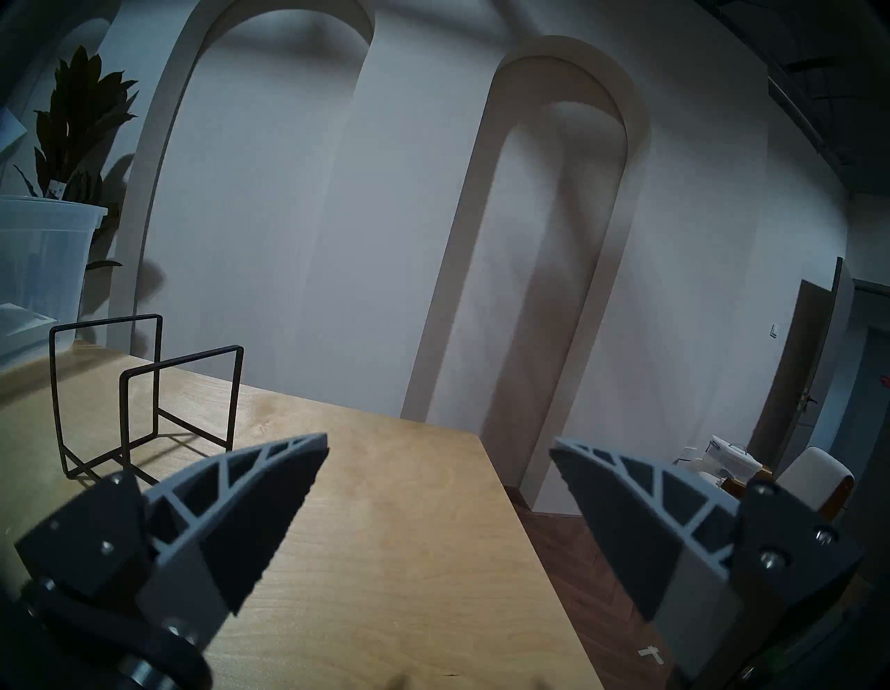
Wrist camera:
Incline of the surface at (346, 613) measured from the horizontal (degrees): 0°
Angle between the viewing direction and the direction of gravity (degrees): 79°
